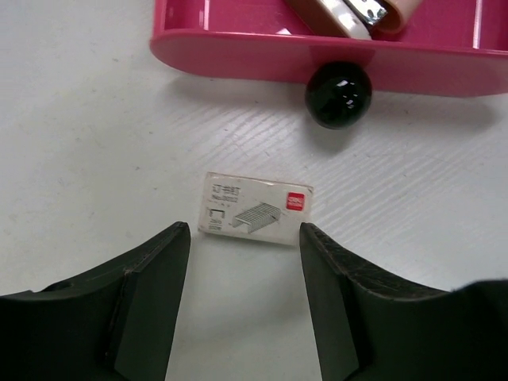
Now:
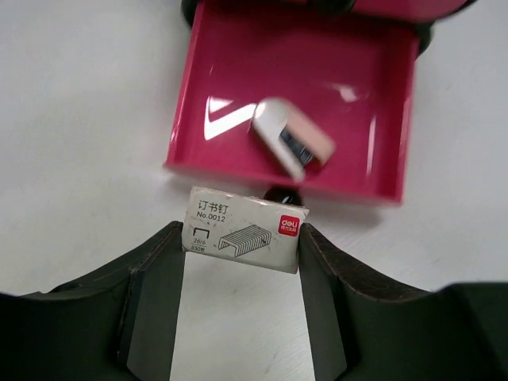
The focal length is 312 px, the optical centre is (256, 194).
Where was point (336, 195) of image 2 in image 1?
[429, 68]
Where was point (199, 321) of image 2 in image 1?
[227, 275]
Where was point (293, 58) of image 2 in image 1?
out of view
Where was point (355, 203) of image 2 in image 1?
[455, 91]
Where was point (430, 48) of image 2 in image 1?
out of view
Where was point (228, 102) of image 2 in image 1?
out of view
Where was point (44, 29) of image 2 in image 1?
out of view
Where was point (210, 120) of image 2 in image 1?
out of view
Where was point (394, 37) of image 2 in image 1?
out of view
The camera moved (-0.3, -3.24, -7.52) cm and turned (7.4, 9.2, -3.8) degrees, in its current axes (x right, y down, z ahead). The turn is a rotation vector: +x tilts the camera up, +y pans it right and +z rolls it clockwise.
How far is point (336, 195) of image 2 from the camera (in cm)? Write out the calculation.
Match in image 1: (429, 68)
Lens distortion: small
Corrected for the turn = (429, 68) rotated by (-7.4, -9.2, 3.8) degrees = (369, 129)
Disparity in y = 129 − 195 = -66 px
Pixels from centre = 129 − 194 = -65 px
Depth = (focal length × move down − pixels from centre × move ahead) / disparity = (312 × (-3.24) − (-65) × (-7.52)) / (-66) = (-1010.88 − 488.8) / (-66) = -1499.68 / (-66) = 22.7 cm
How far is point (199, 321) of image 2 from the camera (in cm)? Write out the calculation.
Match in image 1: (227, 275)
Lens distortion: small
Corrected for the turn = (227, 275) rotated by (-7.4, -9.2, 3.8) degrees = (166, 319)
Disparity in x = 166 − 199 = -33 px
Pixels from centre = 166 − 256 = -90 px
Depth = (focal length × move right − pixels from centre × move ahead) / disparity = (312 × (-0.3) − (-90) × (-7.52)) / (-33) = (-93.6 − 676.8) / (-33) = -770.4 / (-33) = 23.3 cm
